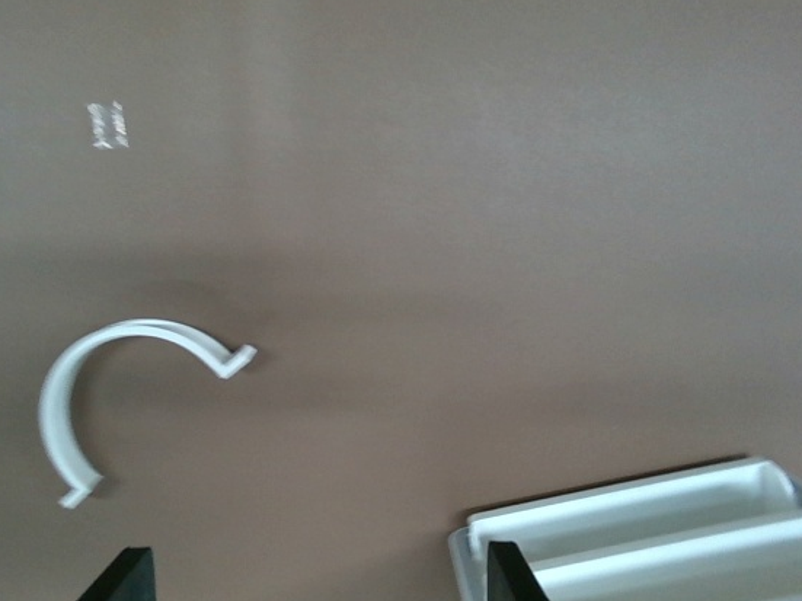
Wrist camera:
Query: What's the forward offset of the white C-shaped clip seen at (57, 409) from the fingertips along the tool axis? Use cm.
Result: Roughly 27.4cm ahead of the tips.
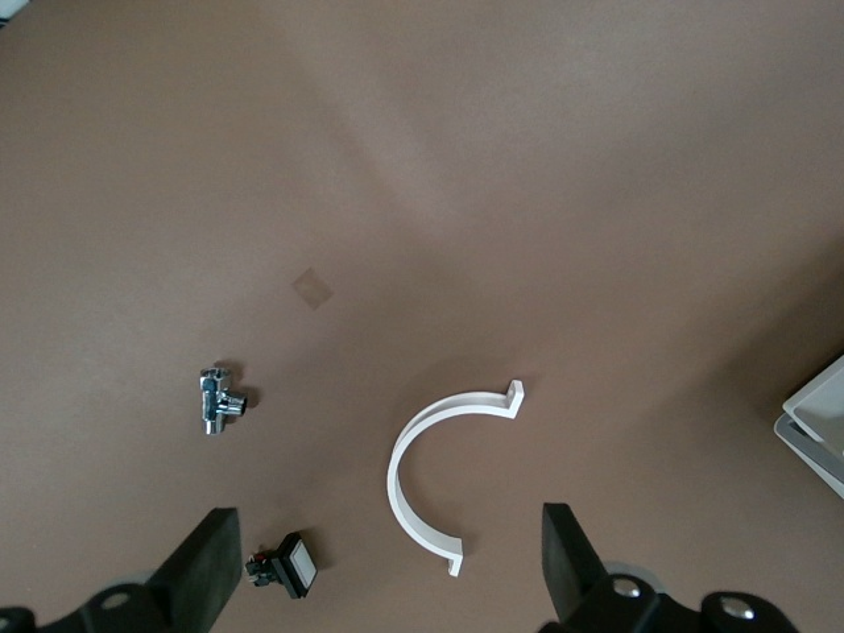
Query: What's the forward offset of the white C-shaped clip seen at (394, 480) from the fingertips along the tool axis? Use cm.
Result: Roughly 28.4cm ahead of the tips.
